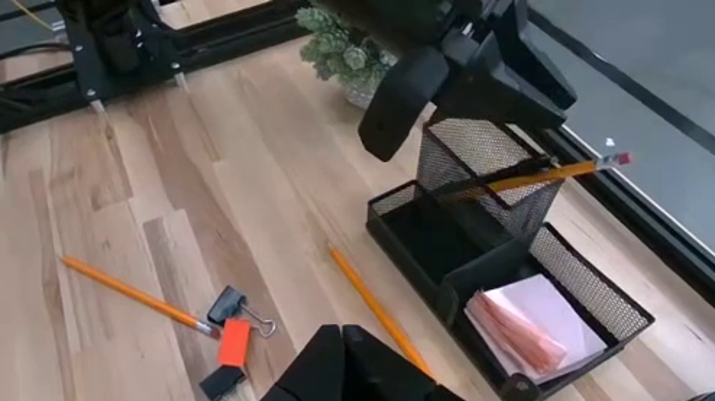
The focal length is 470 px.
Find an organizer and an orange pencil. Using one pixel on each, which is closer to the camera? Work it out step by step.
Organizer: pixel (469, 241), depth: about 40.1 cm
Orange pencil: pixel (70, 261), depth: about 44.4 cm
Depths: 40.1 < 44.4
Closer: organizer
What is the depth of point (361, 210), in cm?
45.6
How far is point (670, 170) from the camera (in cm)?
152.4
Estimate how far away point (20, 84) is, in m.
0.58
